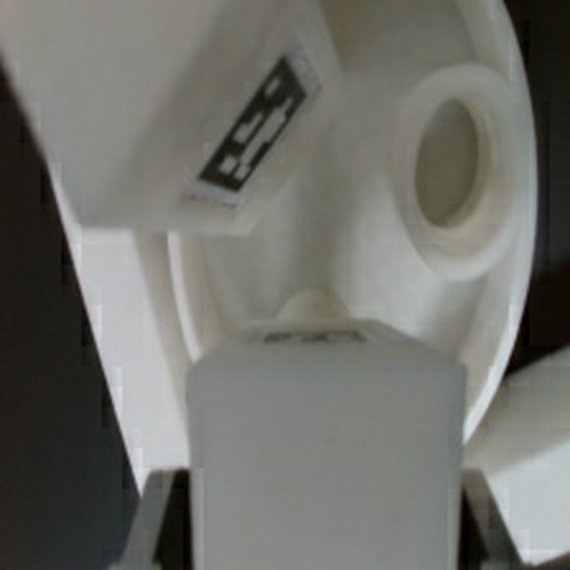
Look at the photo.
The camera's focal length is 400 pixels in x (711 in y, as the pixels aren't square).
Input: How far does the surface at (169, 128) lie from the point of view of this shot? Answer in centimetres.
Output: 5.3 cm
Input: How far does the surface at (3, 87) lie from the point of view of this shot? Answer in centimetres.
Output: 14.8 cm
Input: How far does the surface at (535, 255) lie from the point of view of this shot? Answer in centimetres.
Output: 13.5 cm
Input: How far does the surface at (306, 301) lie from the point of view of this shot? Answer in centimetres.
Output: 13.4 cm
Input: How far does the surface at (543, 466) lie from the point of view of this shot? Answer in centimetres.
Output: 11.4 cm
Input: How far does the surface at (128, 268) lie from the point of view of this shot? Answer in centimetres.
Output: 11.9 cm
